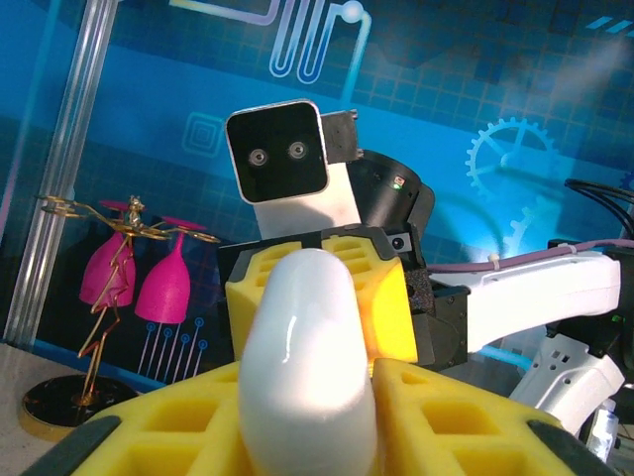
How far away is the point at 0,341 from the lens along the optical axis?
734 millimetres

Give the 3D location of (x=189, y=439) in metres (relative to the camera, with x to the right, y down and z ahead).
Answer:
(-0.019, 0.030, 0.056)

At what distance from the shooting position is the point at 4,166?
656 millimetres

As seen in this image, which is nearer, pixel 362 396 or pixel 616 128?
pixel 362 396

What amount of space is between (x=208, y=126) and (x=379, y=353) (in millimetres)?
707

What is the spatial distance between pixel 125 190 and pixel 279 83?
1.196 ft

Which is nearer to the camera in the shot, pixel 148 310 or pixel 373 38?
pixel 148 310

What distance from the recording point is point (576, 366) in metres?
0.367

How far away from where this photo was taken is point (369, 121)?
692 millimetres

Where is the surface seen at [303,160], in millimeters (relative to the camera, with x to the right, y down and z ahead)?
(-6, -35, 177)

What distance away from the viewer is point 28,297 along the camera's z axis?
746 mm

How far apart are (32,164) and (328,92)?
56.3cm

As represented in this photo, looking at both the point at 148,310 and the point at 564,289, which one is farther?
the point at 148,310

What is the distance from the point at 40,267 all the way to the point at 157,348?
28.3 centimetres

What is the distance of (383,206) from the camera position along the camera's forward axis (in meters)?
0.261

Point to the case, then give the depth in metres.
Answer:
(305, 358), 0.061 metres

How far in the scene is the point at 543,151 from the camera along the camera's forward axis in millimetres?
659

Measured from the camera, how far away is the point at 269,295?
7.9cm
